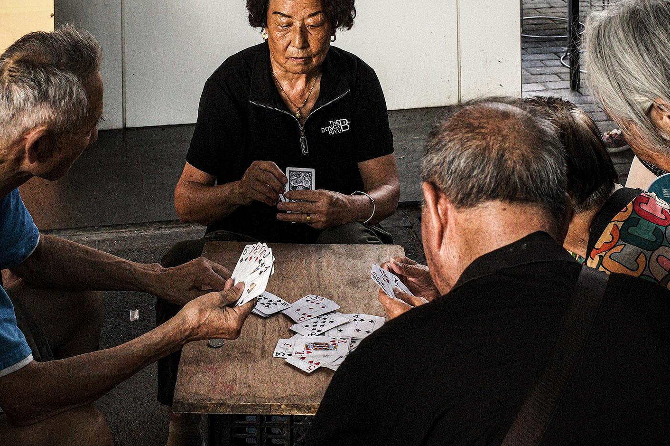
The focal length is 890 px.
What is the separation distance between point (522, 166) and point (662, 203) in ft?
2.28

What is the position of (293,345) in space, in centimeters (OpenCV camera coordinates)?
(-10, 30, 220)

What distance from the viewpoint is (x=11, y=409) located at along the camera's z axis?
2.14m

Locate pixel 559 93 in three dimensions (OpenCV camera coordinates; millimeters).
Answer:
(1799, -1038, 7211)

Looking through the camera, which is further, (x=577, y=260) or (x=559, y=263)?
(x=577, y=260)

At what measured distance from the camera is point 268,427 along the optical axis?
2332mm

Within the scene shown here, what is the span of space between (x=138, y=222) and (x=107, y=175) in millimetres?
789

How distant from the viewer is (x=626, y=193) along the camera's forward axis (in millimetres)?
2086

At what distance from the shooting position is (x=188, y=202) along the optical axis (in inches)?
126

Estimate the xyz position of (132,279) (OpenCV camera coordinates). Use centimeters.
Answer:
(-64, 18, 281)

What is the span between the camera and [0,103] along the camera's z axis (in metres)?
2.19

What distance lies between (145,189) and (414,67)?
94.3 inches

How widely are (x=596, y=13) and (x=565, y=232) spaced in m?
0.89

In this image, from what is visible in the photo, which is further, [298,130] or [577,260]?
[298,130]

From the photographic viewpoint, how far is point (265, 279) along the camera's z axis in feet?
7.64

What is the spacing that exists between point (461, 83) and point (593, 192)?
4.88 m

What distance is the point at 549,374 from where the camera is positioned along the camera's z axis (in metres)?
1.37

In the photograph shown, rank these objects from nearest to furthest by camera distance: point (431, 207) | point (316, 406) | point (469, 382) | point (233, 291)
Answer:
point (469, 382), point (431, 207), point (316, 406), point (233, 291)

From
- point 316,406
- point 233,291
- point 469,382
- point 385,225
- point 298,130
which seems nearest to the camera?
point 469,382

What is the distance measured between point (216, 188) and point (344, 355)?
119 cm

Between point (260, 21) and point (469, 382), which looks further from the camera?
point (260, 21)

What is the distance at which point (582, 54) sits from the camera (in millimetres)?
2379

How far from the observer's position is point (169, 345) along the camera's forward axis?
228cm
